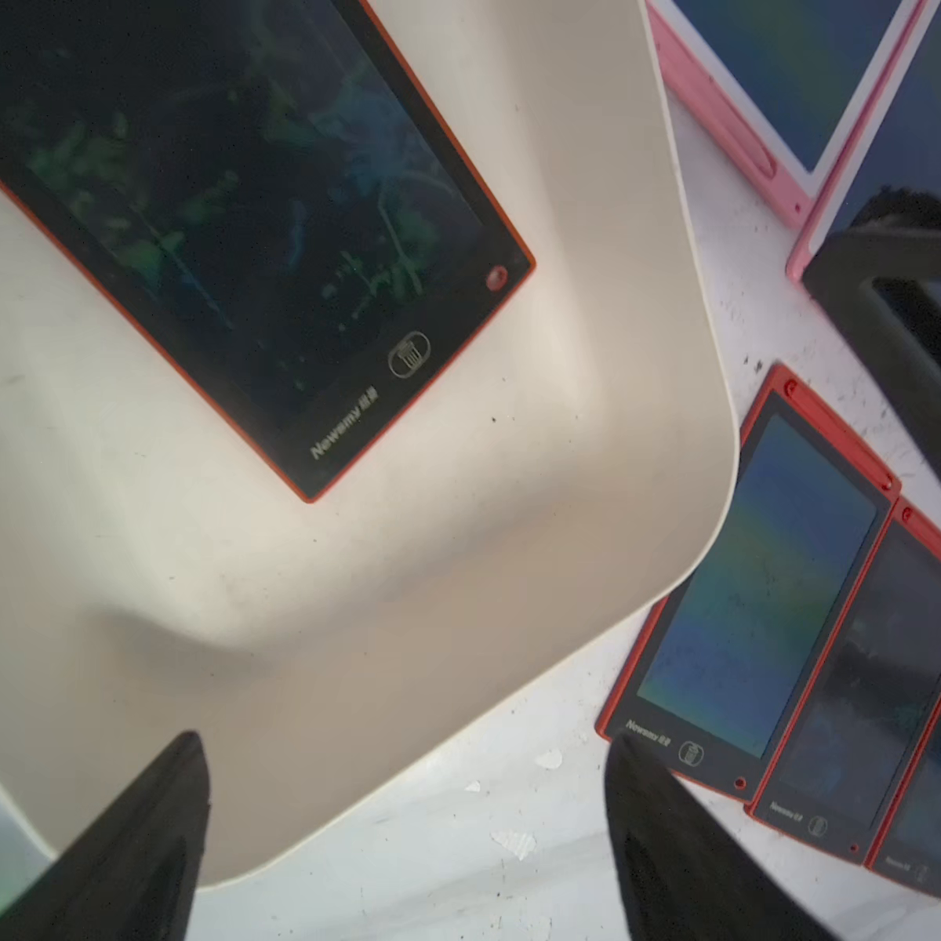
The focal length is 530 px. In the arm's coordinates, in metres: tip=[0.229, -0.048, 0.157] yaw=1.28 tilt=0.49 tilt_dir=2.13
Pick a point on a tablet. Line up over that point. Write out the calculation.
Tablet: at (235, 161)
Where the gripper would land: (307, 555)
Offset right in the image ≈ -0.023 m
Offset up in the image ≈ 0.141 m
Image right, in the arm's axes = (cos(yaw), sin(yaw)) = (cos(1.28), sin(1.28)) = (0.287, 0.958)
Image up, in the arm's axes = (-sin(yaw), cos(yaw)) = (-0.958, 0.287)
Move = offset right × image right + offset up × image up = -0.023 × (0.287, 0.958) + 0.141 × (-0.958, 0.287) = (-0.142, 0.018) m
Target = tip + move = (0.229, -0.048) + (-0.142, 0.018) = (0.087, -0.030) m
Distance to move = √((-0.142)² + 0.018²) = 0.143 m
Lined up already (within 0.02 m)? 0.143 ≥ 0.02, so no
